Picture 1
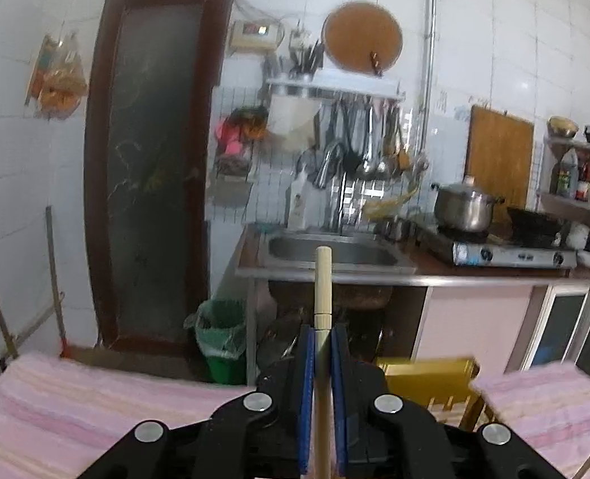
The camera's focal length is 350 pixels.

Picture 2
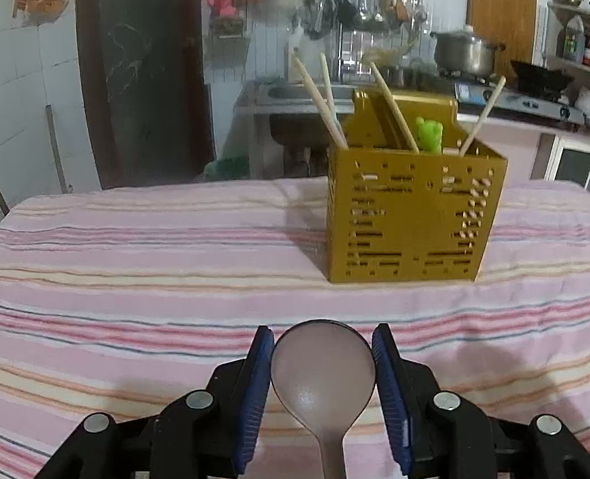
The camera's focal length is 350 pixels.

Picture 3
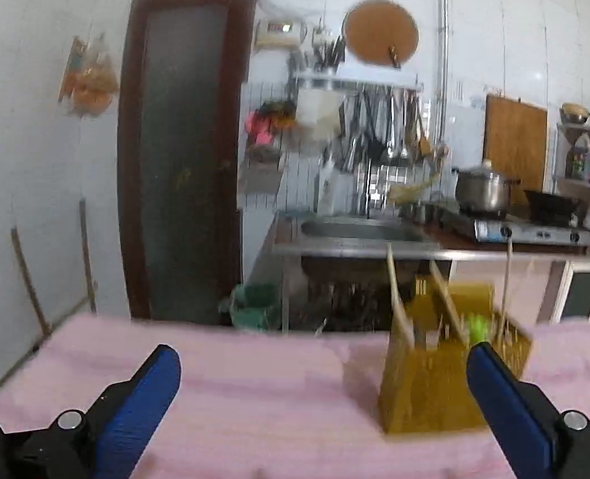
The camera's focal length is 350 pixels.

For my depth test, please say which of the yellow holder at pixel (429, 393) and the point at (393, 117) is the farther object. The point at (393, 117).
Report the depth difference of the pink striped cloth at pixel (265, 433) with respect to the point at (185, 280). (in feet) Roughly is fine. -5 ft.
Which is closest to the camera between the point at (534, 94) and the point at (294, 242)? The point at (294, 242).
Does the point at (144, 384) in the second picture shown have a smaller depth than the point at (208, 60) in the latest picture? Yes.
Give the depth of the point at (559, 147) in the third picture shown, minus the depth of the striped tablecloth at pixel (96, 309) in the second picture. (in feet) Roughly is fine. 4 ft.
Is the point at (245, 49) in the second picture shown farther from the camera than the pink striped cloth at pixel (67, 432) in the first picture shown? Yes.
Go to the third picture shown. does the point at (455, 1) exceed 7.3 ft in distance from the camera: No.
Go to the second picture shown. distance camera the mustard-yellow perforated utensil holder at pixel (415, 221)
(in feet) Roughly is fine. 1 ft.
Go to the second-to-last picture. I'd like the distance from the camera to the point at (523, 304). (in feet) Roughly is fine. 1 ft.
